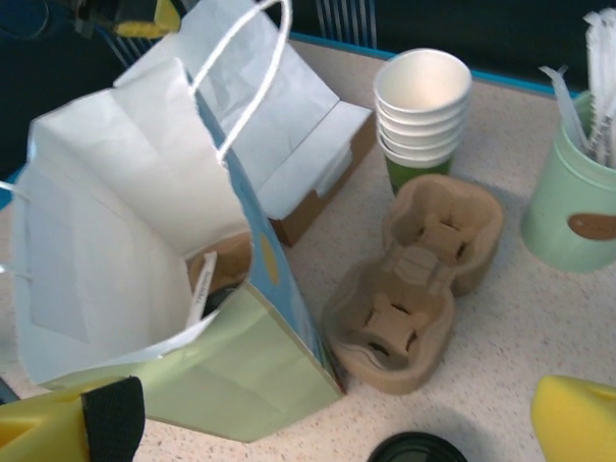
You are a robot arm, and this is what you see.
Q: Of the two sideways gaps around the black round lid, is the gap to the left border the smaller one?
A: no
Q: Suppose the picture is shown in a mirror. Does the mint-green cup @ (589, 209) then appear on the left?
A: yes
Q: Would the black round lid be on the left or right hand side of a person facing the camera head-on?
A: left
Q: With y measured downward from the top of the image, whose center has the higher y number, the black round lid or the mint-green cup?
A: the black round lid
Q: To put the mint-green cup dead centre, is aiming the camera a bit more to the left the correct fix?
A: no
